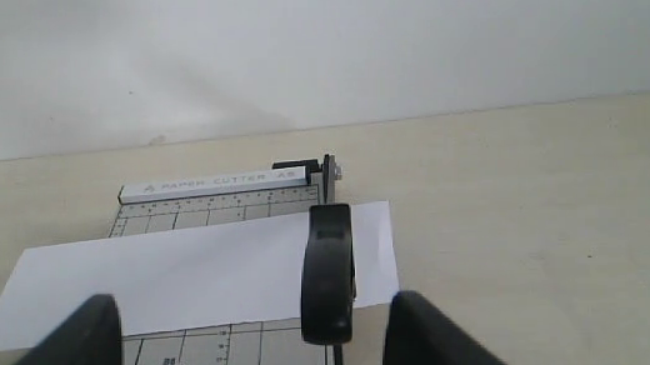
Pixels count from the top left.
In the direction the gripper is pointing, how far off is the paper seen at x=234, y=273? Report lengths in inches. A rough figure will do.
11

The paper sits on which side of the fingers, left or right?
left

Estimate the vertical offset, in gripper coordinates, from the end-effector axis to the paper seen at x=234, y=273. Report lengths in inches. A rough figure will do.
down 6

